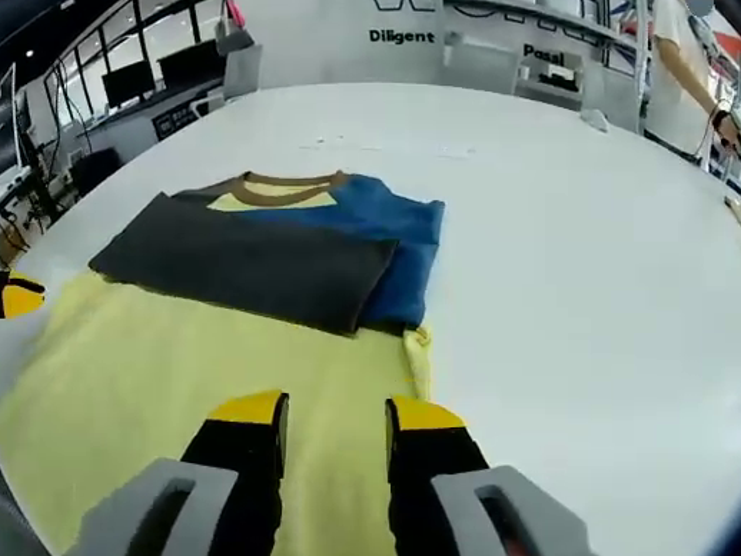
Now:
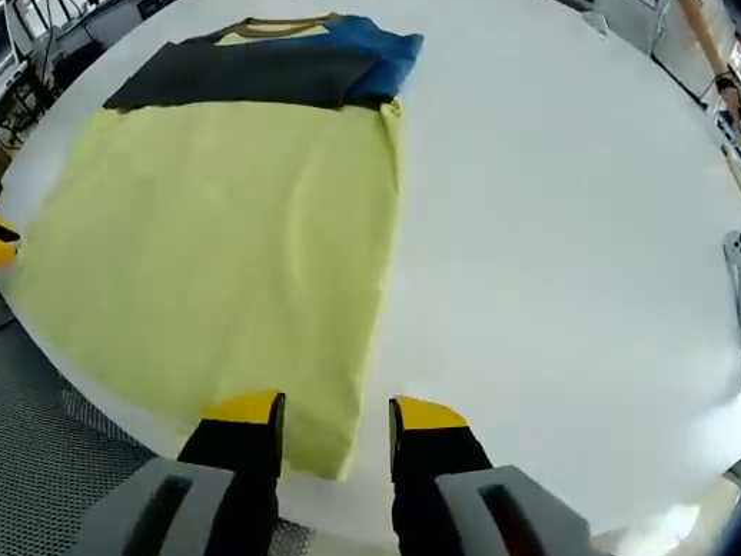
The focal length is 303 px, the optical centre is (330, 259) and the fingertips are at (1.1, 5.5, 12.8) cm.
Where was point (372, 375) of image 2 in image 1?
out of view
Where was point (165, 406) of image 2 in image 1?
out of view
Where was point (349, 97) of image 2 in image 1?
[365, 319]
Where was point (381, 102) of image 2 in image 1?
[404, 328]
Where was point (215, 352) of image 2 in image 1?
out of view
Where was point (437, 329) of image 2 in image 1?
out of view
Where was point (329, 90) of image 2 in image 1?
[340, 308]
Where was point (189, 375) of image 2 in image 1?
out of view
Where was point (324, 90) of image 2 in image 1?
[333, 307]
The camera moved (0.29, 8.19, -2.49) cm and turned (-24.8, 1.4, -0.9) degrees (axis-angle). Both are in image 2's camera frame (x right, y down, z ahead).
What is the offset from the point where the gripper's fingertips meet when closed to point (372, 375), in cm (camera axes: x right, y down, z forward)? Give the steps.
In image 1: out of view, so can't triangulate
Depth by eye ~ 13.8 cm
Right of the camera ~ 2.0 cm
Down from the camera ~ 5.6 cm
From the fingertips = (right, down, depth) - fingertips = (2.0, 5.6, 13.8) - (1.1, 5.5, 12.8) = (0.9, 0.1, 1.0) cm
Would the fingertips close on that exact spot? maybe
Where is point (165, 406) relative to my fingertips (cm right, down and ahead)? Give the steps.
In image 1: out of view, so can't triangulate
Depth by eye ~ 13.6 cm
Right of the camera ~ -9.3 cm
Down from the camera ~ 8.2 cm
From the fingertips = (right, down, depth) - fingertips = (-9.3, 8.2, 13.6) - (1.1, 5.5, 12.8) = (-10.4, 2.7, 0.8) cm
Would the fingertips close on that exact spot? no
